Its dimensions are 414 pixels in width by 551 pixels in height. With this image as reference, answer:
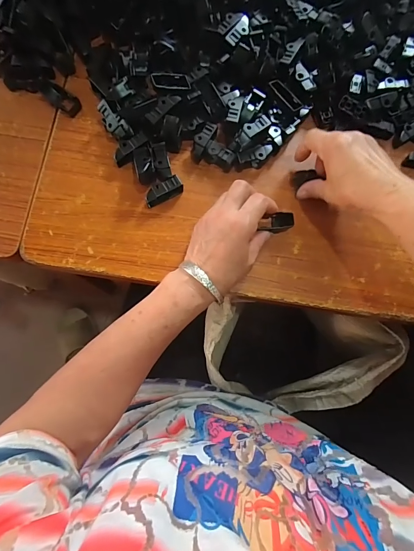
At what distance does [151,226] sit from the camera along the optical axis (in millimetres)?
408

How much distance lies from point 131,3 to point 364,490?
0.604 meters

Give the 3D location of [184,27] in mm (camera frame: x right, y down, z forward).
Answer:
(-29, -332, 433)

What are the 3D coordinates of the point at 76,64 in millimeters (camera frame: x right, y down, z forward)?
(-178, -288, 443)

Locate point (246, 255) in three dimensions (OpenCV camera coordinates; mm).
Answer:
(43, -22, 353)

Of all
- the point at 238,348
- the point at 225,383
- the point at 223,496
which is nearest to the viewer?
the point at 223,496

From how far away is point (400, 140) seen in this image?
44.4 centimetres

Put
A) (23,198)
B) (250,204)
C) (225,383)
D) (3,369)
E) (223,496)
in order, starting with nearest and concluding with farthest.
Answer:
(223,496) < (250,204) < (23,198) < (225,383) < (3,369)

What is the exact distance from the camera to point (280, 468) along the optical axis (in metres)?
0.261

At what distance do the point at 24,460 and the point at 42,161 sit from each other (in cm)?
33.9

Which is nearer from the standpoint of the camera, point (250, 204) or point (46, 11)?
point (250, 204)

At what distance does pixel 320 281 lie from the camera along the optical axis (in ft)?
1.327

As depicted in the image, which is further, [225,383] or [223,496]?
[225,383]

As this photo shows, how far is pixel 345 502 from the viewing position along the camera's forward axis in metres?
0.238

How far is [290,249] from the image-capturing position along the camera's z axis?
1.356 feet

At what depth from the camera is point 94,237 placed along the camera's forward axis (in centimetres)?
39.9

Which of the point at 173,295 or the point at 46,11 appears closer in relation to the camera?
the point at 173,295

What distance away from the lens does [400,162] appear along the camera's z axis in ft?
1.475

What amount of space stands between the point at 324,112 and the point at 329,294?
0.817 ft

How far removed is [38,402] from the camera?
292 mm

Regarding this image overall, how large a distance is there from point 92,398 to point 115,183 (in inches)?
10.22

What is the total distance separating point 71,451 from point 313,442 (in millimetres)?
237

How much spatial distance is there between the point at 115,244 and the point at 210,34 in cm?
30.8
